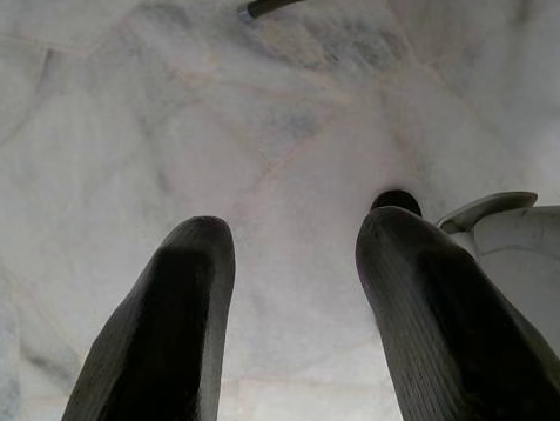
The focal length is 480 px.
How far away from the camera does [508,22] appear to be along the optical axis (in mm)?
654

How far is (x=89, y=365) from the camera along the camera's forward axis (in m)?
0.065

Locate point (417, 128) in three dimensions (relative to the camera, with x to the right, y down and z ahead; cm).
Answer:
(18.8, -11.3, 66.0)

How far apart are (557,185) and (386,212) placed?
650 millimetres

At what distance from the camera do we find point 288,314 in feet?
2.209

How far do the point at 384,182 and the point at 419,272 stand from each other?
0.603 meters

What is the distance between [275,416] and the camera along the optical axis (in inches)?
26.60

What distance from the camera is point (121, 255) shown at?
2.292ft

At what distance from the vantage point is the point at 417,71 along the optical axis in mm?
661

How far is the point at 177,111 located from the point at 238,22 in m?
0.157

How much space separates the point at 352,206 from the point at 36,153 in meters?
0.486

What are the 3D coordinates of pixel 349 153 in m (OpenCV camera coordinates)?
(0.095, -0.080, 0.667)

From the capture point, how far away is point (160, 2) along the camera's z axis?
701 mm

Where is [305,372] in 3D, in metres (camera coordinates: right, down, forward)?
(0.035, 0.225, 0.672)

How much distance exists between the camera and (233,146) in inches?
26.90

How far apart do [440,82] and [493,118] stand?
86mm

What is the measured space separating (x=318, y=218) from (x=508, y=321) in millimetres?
605

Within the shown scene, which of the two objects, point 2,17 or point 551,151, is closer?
point 551,151

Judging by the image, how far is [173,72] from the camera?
0.696 metres
